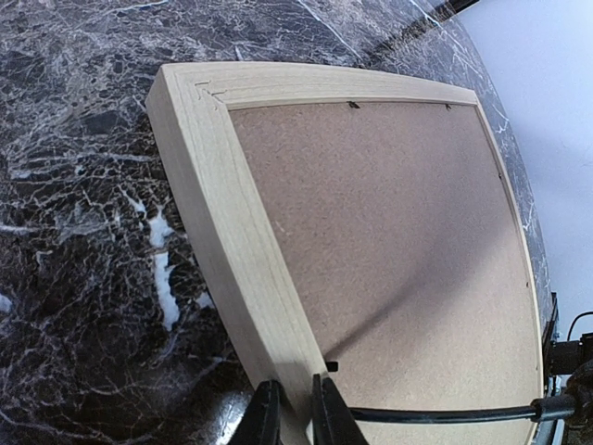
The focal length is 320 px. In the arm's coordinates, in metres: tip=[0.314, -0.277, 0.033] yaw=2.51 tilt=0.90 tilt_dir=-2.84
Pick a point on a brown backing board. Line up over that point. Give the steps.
Brown backing board: at (384, 197)
Going straight down, the gripper lands at: (295, 392)
Error right in the picture ≈ 0.057 m
Error up in the picture ≈ 0.079 m
Picture right, in the arm's axes = (cos(yaw), sin(yaw)) = (cos(2.51), sin(2.51)) = (-0.807, 0.590)
Picture up, in the arm's axes = (-sin(yaw), cos(yaw)) = (-0.590, -0.807)
Move = error right * picture right + error up * picture up = 0.057 * (-0.807, 0.590) + 0.079 * (-0.590, -0.807) = (-0.093, -0.030) m
New position = tip + move = (0.314, -0.277) + (-0.093, -0.030) = (0.221, -0.307) m
Distance to move = sqrt((-0.093)^2 + (-0.030)^2) = 0.098 m
Already lined up (within 0.02 m)? 0.098 >= 0.02, so no
